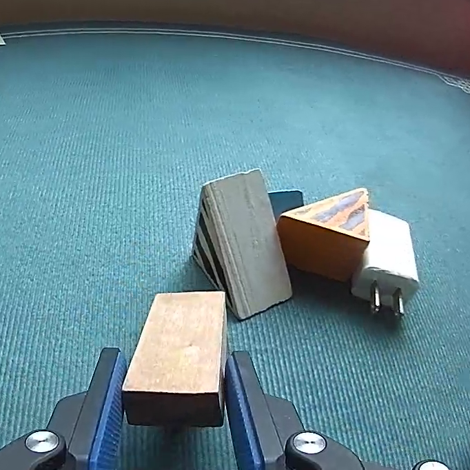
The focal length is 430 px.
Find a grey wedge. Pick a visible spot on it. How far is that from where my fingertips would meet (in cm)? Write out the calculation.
Where the fingertips would meet: at (171, 361), depth ≈ 13.1 cm
Grey wedge: at (244, 253), depth ≈ 17.2 cm
Forward = object depth - fingertip depth = 17.2 - 13.1 = 4.1 cm
Right of the fingertips ≈ 3.0 cm
Down from the fingertips ≈ -3.4 cm
Distance = √(forward² + right² + down²) = √(4.1² + 3.0² + (-3.4)²) = 6.1 cm
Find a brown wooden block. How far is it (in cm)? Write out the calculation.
Pixel: (180, 349)
Opposite edges: (131, 359), (225, 359)
Span in the image = 225 - 131 = 94 px
True span ≈ 2.7 cm
Depth = focal length · true span / span in the image = 430 · 2.7 / 94 = 12.4 cm
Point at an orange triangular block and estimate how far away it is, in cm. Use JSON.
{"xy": [327, 232], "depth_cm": 17.4}
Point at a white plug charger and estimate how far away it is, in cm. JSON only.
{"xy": [386, 263], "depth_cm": 17.3}
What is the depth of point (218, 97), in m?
0.305
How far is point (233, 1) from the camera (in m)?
0.445
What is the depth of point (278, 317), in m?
0.176
